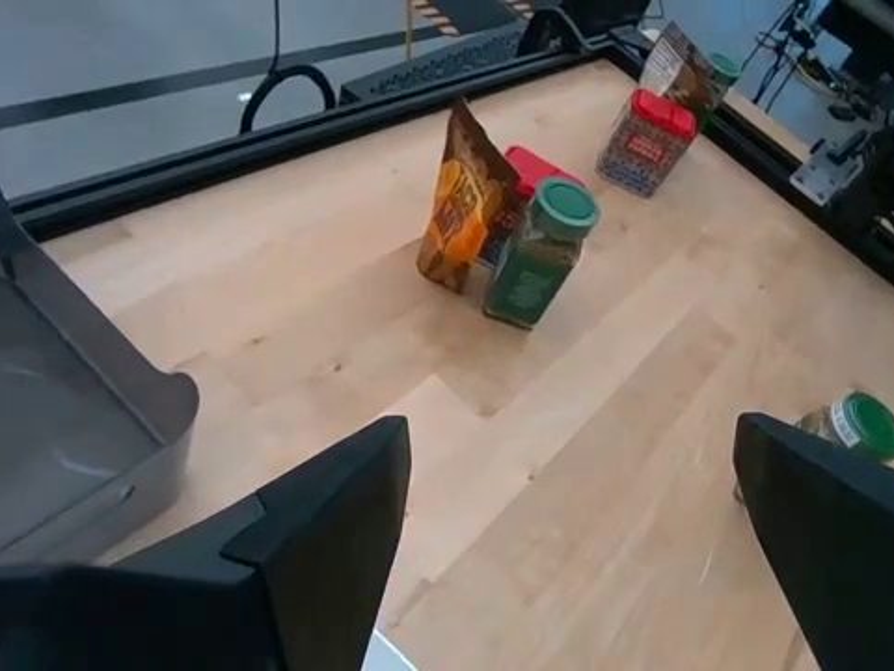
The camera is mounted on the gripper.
(1) Looking at the image, how far left or right of the fingertips is the brown sachet at pixel (477, 176)? Report lengths in metres. Format: JSON Use signs: + is right.
Solution: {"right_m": -0.031}
(2) What distance separates the green-lidded jar at pixel (539, 258) from the camera? Report lengths in metres. Format: JSON
Solution: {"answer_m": 0.391}
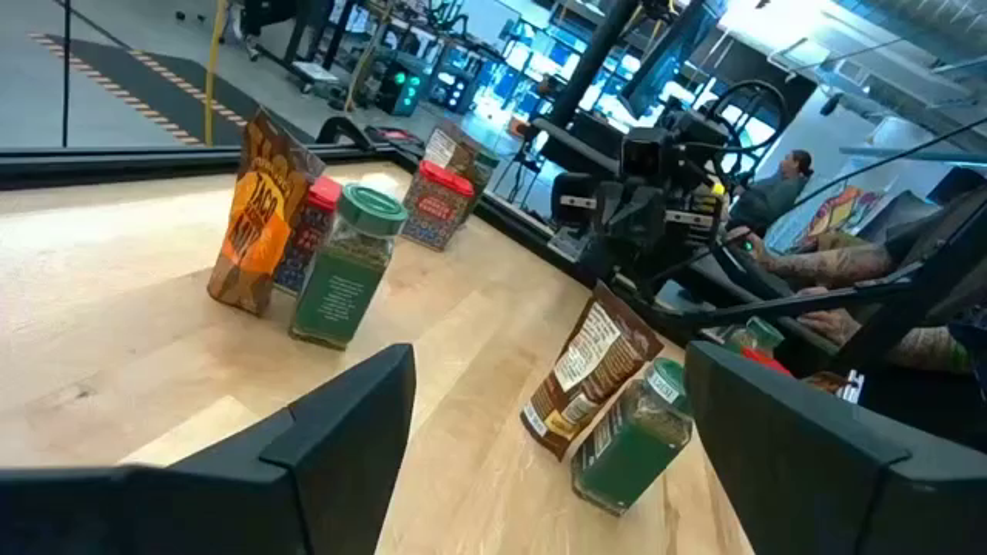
(3) Looking at the image, how far left or right of the fingertips is the brown sachet at pixel (611, 344)? Report lengths in metres. Format: JSON Count right as positive.
Solution: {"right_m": 0.067}
(4) What distance separates the brown sachet at pixel (611, 344) from the camera? Report lengths in metres. Format: JSON
Solution: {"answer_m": 0.343}
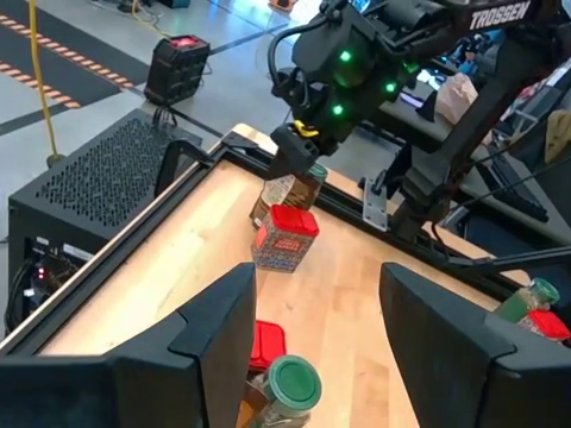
(5) Looking at the image, how far left or right of the fingertips is the green-lidded jar at pixel (292, 382)? Report lengths in metres. Format: JSON Use signs: + is right.
Solution: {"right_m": -0.004}
(6) What distance separates the green-lidded jar at pixel (292, 382) from the camera? Report lengths in metres. Format: JSON
Solution: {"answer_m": 0.289}
